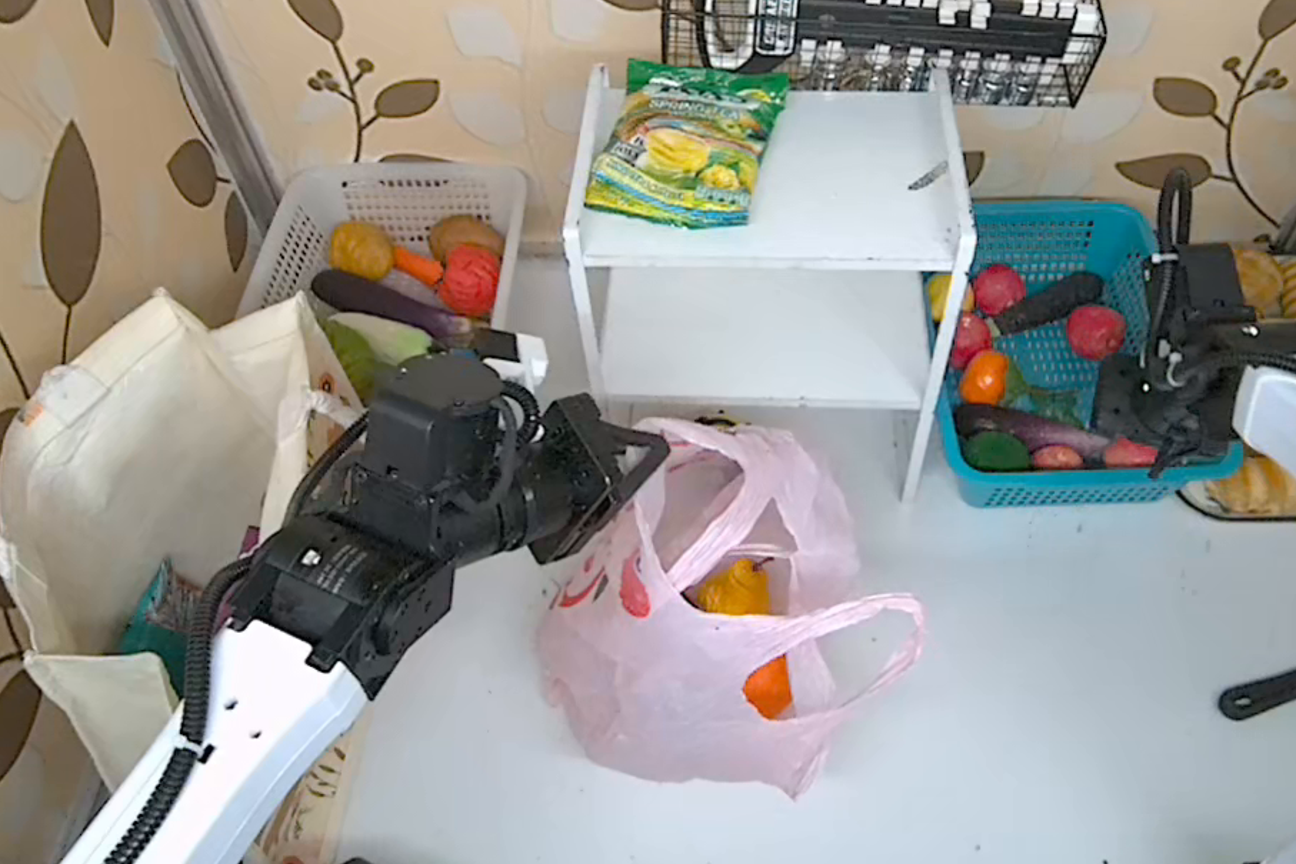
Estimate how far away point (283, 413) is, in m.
0.751
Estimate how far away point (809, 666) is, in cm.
77.8
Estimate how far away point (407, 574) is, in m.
0.508
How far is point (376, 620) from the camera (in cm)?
49.3
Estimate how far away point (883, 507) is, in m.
1.026
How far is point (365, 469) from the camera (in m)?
0.537
